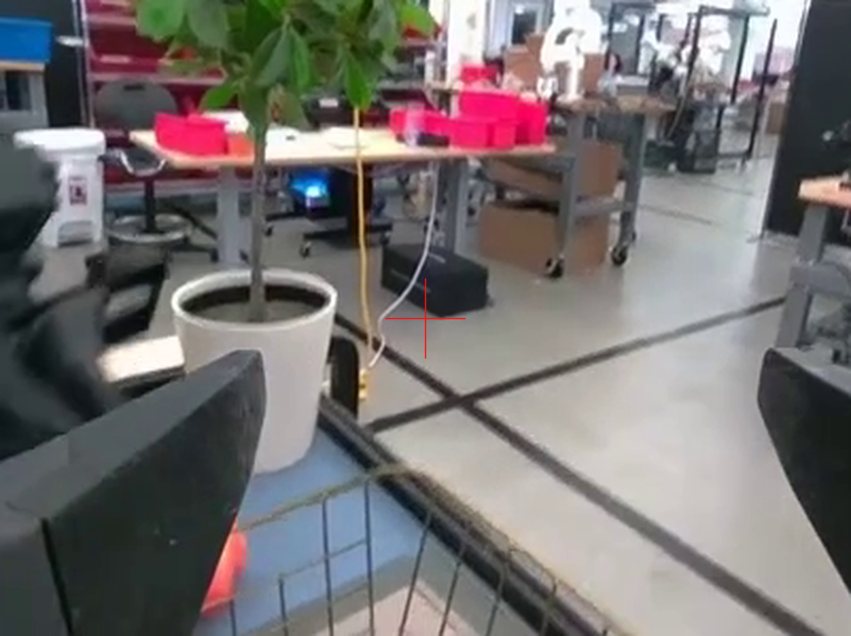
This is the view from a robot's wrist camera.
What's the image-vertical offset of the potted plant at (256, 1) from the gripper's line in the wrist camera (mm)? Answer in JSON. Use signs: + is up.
{"up_mm": 55}
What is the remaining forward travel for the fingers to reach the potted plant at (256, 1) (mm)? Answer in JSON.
{"value_mm": 364}
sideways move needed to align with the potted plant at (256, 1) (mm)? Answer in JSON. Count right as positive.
{"right_mm": -131}
